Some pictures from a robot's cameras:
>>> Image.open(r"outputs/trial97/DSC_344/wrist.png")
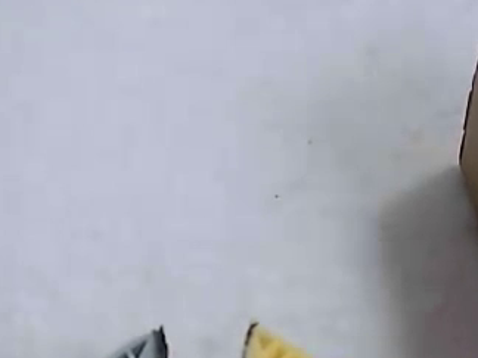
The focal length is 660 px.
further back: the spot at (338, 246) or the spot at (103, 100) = The spot at (103, 100)
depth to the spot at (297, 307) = 218 mm
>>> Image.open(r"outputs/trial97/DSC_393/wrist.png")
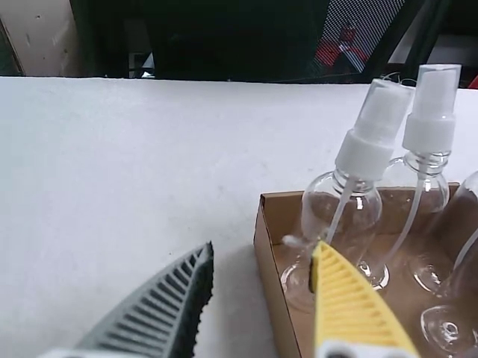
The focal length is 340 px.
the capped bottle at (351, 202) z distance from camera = 166 mm
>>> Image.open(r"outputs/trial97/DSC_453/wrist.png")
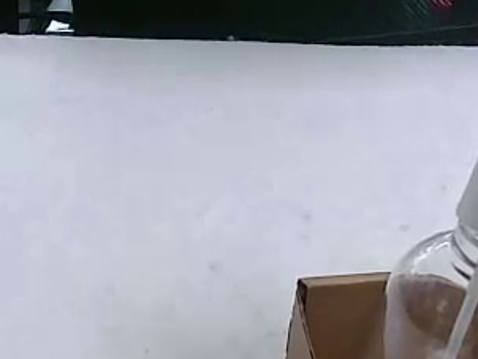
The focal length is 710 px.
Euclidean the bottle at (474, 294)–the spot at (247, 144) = 226 mm
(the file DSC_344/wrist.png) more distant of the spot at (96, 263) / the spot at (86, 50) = The spot at (86, 50)
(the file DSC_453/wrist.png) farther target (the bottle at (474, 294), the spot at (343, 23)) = The spot at (343, 23)
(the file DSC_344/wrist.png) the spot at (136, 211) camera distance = 247 mm
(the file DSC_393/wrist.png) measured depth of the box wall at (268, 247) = 211 mm
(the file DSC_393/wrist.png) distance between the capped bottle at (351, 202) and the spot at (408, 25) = 527 mm
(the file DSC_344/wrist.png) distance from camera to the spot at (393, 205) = 234 mm
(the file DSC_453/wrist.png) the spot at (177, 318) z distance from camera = 286 mm
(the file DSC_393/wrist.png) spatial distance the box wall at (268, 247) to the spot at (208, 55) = 485 mm
